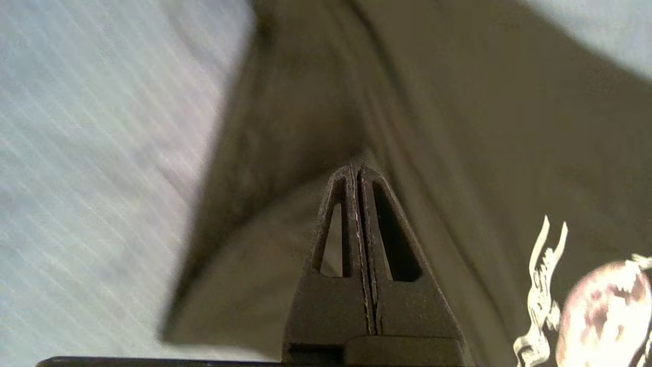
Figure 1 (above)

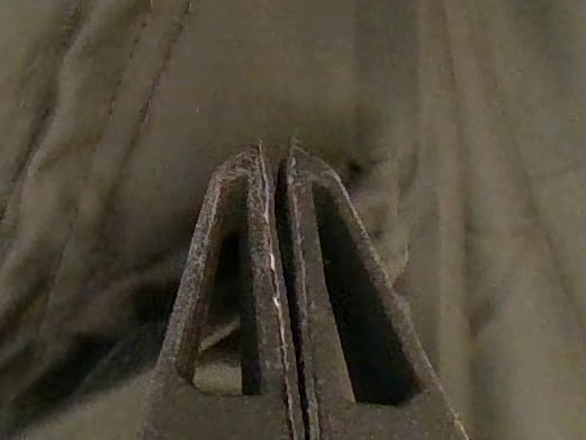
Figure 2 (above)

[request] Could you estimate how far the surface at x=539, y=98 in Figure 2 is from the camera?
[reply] approx. 16.5 cm
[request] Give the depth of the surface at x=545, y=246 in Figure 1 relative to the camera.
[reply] approx. 27.6 cm
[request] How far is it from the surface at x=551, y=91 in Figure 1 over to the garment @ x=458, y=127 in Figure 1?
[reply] approx. 9.8 cm
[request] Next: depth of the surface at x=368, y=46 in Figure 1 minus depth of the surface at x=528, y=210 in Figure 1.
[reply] approx. -5.9 cm
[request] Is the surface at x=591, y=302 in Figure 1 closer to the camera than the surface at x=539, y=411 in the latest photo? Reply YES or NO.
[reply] NO
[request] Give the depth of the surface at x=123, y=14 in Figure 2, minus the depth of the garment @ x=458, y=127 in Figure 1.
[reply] -11.1 cm
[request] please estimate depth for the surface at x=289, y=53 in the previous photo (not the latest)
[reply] approx. 19.6 cm
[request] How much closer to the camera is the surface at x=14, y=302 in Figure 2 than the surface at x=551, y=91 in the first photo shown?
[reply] 13.9 cm
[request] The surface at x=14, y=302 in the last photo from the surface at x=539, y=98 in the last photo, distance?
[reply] approx. 11.7 cm
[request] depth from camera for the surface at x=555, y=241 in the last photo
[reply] approx. 17.4 cm
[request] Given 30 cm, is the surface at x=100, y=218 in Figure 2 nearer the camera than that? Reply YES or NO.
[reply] YES
